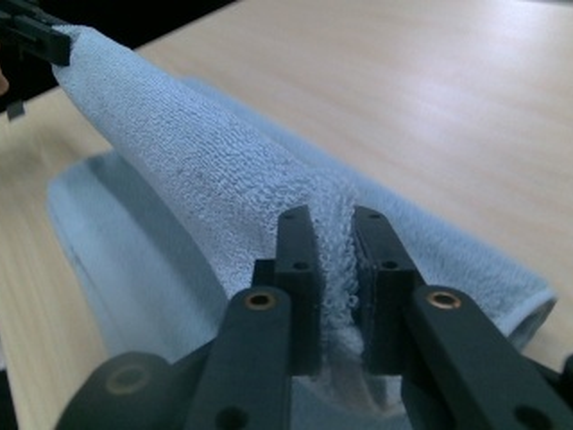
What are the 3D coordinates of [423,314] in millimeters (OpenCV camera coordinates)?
(23, 17, 65)

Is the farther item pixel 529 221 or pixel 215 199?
pixel 529 221

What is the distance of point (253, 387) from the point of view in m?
0.050

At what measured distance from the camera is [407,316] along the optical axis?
7.2 centimetres

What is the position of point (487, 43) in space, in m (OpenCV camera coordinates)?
(0.207, -0.176, 0.392)

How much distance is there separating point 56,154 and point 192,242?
244 millimetres

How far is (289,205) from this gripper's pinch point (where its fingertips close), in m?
0.023

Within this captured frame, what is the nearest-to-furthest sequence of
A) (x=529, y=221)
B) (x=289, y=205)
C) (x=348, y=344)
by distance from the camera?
1. (x=348, y=344)
2. (x=289, y=205)
3. (x=529, y=221)

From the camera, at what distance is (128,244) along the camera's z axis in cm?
29.1

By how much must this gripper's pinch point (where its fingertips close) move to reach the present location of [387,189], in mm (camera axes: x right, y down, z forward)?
(62, -25, 168)

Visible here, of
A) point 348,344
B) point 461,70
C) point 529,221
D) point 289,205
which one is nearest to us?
point 348,344

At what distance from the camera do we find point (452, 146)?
0.990 ft

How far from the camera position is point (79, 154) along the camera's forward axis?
1.341 feet

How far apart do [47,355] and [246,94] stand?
0.994 feet

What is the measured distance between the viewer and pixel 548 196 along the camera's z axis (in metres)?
0.250

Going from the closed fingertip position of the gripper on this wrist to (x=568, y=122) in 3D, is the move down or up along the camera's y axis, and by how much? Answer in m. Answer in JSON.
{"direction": "up", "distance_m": 0.077}

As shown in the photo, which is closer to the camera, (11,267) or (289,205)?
(289,205)

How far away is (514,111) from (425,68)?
0.347 feet

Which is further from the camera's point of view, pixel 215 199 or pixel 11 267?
pixel 11 267

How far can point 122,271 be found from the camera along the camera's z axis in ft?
0.906

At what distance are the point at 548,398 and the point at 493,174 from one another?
0.259 metres

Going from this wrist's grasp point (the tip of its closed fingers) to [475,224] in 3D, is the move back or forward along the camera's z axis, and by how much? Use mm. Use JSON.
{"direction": "forward", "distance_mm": 136}

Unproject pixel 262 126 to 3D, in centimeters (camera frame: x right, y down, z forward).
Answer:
(-2.3, -8.5, 37.5)

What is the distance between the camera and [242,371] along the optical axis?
0.174 feet

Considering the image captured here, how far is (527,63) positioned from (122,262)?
39.0 cm

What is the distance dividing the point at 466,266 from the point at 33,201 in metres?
0.374

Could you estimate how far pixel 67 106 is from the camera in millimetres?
497
